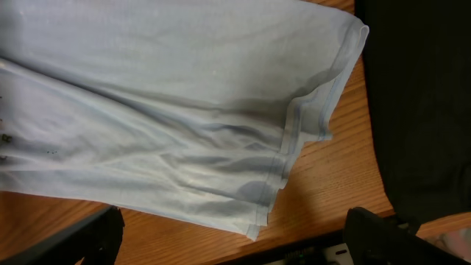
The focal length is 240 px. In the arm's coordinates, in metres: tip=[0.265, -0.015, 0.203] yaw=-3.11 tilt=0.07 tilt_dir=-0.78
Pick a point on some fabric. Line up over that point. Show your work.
Fabric: pixel (171, 95)
Where the gripper would land: (242, 95)
Error right in the image ≈ -0.089 m
Error up in the image ≈ -0.001 m
Image right, in the arm's axes = (cos(yaw), sin(yaw)) = (cos(-3.11), sin(-3.11)) = (-1.000, -0.032)
Image up, in the arm's axes = (-sin(yaw), cos(yaw)) = (0.032, -1.000)
Move = error right * image right + error up * image up = -0.089 * (-1.000, -0.032) + (-0.001) * (0.032, -1.000) = (0.089, 0.004) m
New position = tip + move = (0.265, -0.015) + (0.089, 0.004) = (0.354, -0.011) m
Distance to move = sqrt(0.089^2 + 0.004^2) = 0.089 m
Lined up already (within 0.02 m)? 0.089 >= 0.02, so no
